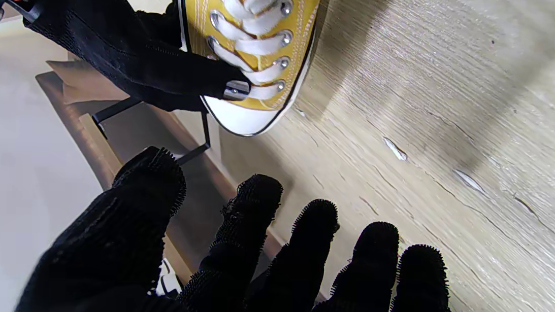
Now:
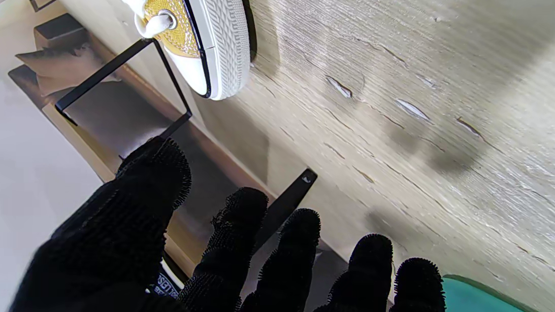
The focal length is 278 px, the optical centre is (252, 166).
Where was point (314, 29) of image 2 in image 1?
[385, 96]
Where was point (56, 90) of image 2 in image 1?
[79, 100]
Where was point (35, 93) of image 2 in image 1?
[58, 99]
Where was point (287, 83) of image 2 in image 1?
[337, 136]
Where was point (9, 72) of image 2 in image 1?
[36, 76]
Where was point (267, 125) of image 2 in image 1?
[297, 170]
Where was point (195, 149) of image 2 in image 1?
[205, 181]
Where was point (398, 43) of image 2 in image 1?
[471, 123]
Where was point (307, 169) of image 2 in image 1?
hidden
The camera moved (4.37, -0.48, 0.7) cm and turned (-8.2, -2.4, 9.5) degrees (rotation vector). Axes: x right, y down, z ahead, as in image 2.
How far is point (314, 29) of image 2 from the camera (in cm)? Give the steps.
Same point in image 1: (385, 96)
Lens distortion: small
Without the rotation = (385, 96) rotated by (8.2, 2.4, -9.5) degrees = (389, 26)
Shift in x = 389 - 314 = 75 px
Pixels from centre = 389 - 252 = 137 px
Depth = (focal length * move right - pixels from centre * move ahead) / shift = (278 * 4.37 - 137 * 0.7) / 75 = (1214.86 - 95.9) / 75 = 1118.96 / 75 = 14.9 cm
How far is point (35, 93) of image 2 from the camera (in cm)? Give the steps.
Same point in image 1: (58, 99)
Lens distortion: small
Without the rotation = (58, 99) rotated by (8.2, 2.4, -9.5) degrees = (56, 91)
Shift in x = 56 - 35 = 21 px
Pixels from centre = 56 - 252 = -196 px
Depth = (focal length * move right - pixels from centre * move ahead) / shift = (278 * 4.37 - (-196) * 0.7) / 21 = (1214.86 - (-137.2)) / 21 = 1352.06 / 21 = 64.4 cm
